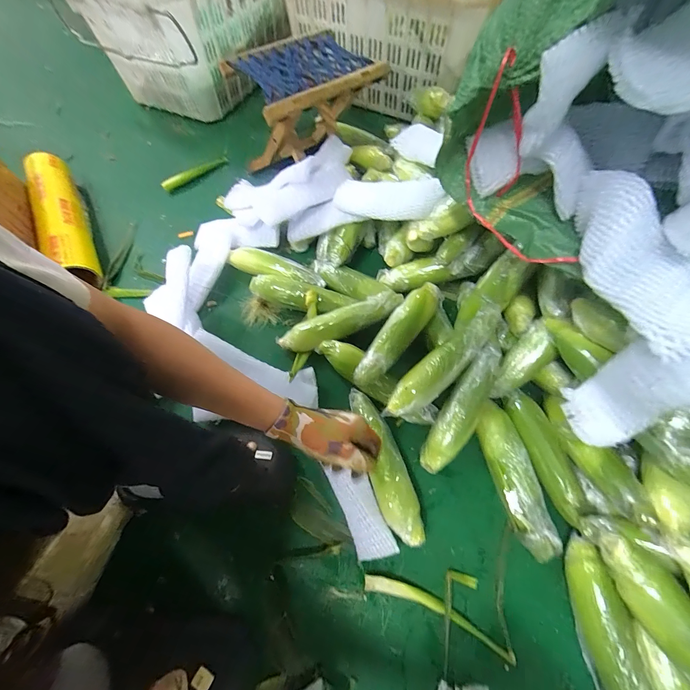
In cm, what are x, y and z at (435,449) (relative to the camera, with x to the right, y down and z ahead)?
(14.1, 16.5, 50.5)

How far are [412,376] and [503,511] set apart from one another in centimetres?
24.7

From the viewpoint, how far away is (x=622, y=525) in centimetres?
41.3

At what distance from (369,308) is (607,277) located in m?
0.341

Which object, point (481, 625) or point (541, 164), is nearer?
point (541, 164)

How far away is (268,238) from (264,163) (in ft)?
1.016

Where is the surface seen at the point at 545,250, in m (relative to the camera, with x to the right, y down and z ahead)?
(0.232, -0.109, 0.372)

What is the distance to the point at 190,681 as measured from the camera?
0.358m

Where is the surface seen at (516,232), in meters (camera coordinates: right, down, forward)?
(0.207, -0.137, 0.391)

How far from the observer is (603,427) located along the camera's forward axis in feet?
1.239

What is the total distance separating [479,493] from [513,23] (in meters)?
0.569

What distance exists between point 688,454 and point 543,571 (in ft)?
0.832

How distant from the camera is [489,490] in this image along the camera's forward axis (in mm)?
505

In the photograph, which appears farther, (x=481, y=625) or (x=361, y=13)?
(x=361, y=13)

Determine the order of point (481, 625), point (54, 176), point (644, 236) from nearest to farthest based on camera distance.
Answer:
1. point (644, 236)
2. point (481, 625)
3. point (54, 176)

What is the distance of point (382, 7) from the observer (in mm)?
689

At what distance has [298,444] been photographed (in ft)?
1.174

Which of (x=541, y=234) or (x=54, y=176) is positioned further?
(x=54, y=176)

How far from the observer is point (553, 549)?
0.443m

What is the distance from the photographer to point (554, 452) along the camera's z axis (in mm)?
485

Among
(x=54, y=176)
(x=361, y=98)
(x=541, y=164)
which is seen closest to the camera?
(x=541, y=164)

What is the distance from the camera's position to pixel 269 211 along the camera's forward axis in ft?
2.173

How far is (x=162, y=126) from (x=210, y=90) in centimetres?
19.3
